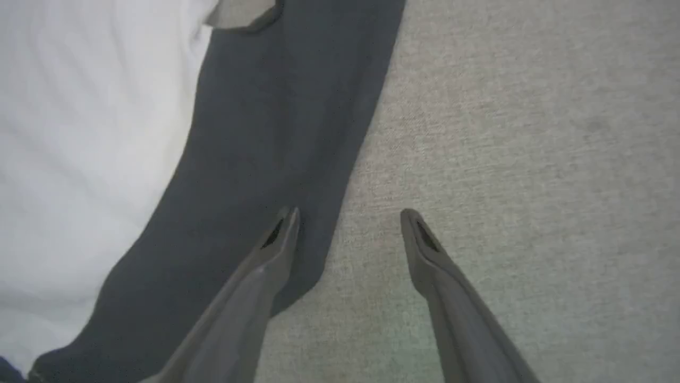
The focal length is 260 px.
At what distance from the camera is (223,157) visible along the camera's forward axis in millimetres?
124

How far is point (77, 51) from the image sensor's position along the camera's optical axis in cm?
15.4

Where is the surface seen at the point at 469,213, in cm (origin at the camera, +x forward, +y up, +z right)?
(11.0, -1.0, 5.4)

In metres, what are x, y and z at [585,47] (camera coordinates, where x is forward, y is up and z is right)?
(0.114, 0.065, 0.111)

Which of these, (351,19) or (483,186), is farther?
(351,19)

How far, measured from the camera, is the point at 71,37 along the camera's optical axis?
15.9 cm

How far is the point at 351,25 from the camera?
13.0 centimetres

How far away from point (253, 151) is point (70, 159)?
109 mm

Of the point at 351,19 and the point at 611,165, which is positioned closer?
the point at 611,165

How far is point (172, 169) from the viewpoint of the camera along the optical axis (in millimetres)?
125

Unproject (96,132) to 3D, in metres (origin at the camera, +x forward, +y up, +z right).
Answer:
(0.138, 0.032, -0.133)

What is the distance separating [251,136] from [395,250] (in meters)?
0.084

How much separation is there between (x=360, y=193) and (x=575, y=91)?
0.339 feet

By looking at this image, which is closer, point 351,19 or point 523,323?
point 523,323

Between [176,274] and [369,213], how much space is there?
0.302 feet

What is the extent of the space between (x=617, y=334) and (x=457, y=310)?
84mm

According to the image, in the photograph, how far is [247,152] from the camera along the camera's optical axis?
0.124 m

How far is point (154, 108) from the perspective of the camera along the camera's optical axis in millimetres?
135

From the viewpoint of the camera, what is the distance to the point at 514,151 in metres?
0.110

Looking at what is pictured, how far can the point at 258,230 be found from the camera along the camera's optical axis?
119 mm

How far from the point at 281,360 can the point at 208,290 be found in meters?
0.045
